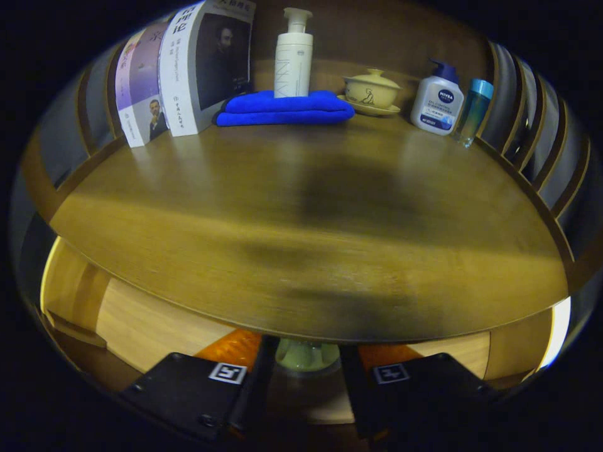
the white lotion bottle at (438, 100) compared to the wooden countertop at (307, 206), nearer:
The wooden countertop
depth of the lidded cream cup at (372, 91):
18 cm
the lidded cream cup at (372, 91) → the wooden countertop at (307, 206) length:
20 cm
